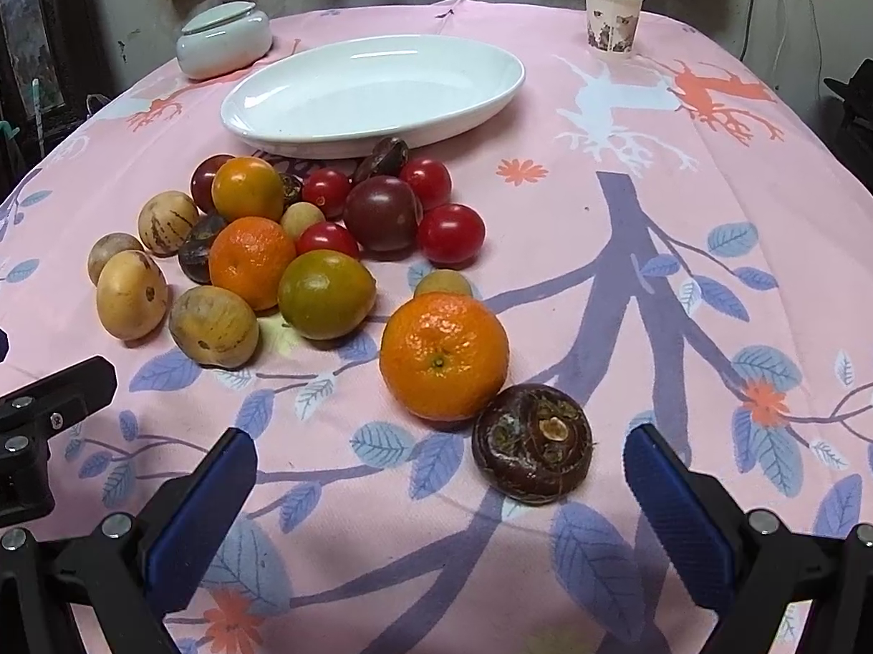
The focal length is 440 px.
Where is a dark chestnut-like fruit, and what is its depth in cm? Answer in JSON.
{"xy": [195, 249], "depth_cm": 21.3}
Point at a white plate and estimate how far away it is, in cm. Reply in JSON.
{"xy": [323, 104], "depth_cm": 35.5}
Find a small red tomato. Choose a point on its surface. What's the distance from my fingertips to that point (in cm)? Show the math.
Where the fingertips would meet: pixel (446, 426), depth ≈ 12.9 cm
Small red tomato: pixel (450, 236), depth ≈ 20.8 cm
Ahead = object depth − fingertip depth = 20.8 − 12.9 = 7.9 cm
Right of the fingertips ≈ 0.2 cm
Down from the fingertips ≈ -6.9 cm
Total distance = √(ahead² + right² + down²) = √(7.9² + 0.2² + (-6.9)²) = 10.5 cm
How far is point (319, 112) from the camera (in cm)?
34.4
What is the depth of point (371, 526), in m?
0.14
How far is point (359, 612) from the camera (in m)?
0.12
